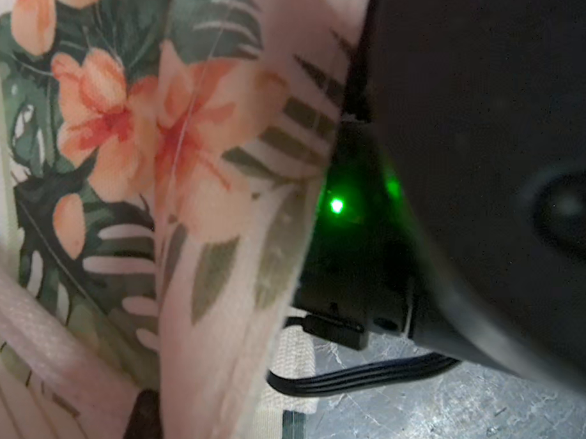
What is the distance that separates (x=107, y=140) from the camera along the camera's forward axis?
10.5cm

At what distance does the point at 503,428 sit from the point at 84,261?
0.790 feet

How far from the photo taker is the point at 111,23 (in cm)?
9.7

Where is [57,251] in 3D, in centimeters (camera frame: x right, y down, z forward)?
(-6.5, 0.9, 11.0)

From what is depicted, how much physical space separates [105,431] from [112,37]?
0.315ft

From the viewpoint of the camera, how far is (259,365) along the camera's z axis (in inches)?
2.93

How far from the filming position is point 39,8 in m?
0.10

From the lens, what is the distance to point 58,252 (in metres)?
0.11

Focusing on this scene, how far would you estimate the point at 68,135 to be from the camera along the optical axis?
107 mm

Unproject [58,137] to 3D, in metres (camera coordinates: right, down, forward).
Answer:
(-0.066, -0.021, 0.108)

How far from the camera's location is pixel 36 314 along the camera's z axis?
0.11 meters

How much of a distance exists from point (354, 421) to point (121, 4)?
228 millimetres

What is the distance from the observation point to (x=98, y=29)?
99 millimetres

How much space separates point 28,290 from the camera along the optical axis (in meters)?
0.11

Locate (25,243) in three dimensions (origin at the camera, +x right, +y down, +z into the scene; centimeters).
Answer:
(-7.8, 0.7, 11.3)
